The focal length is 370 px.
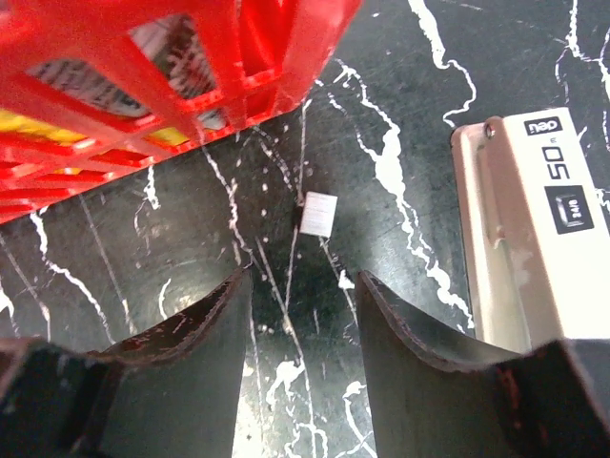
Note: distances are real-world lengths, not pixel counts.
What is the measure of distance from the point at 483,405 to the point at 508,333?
119mm

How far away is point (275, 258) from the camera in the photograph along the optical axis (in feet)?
0.520

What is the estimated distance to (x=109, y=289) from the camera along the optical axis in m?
0.157

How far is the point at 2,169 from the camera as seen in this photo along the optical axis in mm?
100

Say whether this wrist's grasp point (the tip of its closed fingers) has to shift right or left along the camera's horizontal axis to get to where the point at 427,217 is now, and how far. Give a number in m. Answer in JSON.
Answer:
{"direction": "right", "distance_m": 0.053}

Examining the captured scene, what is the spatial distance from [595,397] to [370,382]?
93 millimetres

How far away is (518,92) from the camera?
158 millimetres

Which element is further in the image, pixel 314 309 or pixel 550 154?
pixel 314 309

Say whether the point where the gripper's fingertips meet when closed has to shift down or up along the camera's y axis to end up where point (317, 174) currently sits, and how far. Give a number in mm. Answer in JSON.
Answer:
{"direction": "up", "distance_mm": 44}

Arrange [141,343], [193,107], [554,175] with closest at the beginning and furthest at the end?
[141,343] < [193,107] < [554,175]

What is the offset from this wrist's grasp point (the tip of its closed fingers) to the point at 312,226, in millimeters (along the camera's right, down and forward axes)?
(3, -22, 2)

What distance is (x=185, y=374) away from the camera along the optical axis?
68 mm

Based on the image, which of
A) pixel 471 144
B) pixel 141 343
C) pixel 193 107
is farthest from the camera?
pixel 471 144

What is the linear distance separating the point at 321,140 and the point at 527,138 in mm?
76

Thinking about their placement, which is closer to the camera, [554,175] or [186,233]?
[554,175]

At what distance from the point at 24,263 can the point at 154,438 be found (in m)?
0.134

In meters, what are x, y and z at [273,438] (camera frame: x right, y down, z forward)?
(-0.016, 0.090, 0.163)

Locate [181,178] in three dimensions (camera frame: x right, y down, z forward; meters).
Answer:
(-0.053, -0.023, 0.155)

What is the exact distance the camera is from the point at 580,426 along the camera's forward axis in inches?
1.32

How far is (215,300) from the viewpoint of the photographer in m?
0.109

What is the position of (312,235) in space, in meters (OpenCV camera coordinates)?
(0.001, 0.001, 0.158)

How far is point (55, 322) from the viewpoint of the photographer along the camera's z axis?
0.157m

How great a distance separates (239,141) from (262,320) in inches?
2.98

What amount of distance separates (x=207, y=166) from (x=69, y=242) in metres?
0.066

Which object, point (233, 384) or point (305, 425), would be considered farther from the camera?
point (305, 425)

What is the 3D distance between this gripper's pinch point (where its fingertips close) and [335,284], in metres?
0.017

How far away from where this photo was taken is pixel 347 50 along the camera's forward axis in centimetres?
15.5
